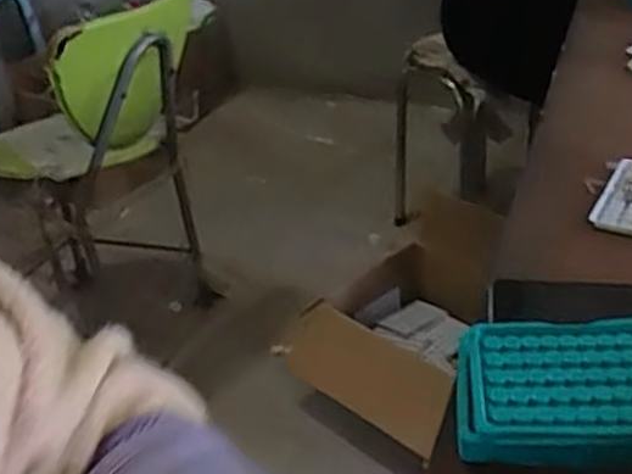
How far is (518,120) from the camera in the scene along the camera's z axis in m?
1.979

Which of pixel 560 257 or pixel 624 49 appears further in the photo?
pixel 624 49

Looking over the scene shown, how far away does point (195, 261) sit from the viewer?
2.003 meters

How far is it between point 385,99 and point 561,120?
5.911 feet

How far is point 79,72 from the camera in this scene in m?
1.344

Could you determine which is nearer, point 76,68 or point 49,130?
point 76,68

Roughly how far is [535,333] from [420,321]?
124.9 cm

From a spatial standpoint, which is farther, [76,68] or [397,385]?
[397,385]

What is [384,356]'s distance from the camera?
1612 mm

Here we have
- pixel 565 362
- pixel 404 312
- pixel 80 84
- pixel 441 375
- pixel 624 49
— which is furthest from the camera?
pixel 404 312

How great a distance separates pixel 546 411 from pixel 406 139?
81.08 inches

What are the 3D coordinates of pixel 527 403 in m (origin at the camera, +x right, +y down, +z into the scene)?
(0.120, 0.095, 0.451)

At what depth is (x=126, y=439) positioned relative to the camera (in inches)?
13.09

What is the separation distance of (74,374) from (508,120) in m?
1.769

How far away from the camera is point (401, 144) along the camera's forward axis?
2508 millimetres

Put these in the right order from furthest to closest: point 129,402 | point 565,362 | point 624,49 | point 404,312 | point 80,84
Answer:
point 404,312 → point 80,84 → point 624,49 → point 565,362 → point 129,402

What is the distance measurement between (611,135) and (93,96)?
85.1 centimetres

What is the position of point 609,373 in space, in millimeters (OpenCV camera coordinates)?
(173, 81, 466)

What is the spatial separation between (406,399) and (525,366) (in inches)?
44.63

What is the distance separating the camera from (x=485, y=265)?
5.216 feet

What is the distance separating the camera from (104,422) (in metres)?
0.343

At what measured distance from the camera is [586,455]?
0.440 m

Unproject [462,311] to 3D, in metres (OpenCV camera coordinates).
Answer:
(0.311, 0.158, 1.696)
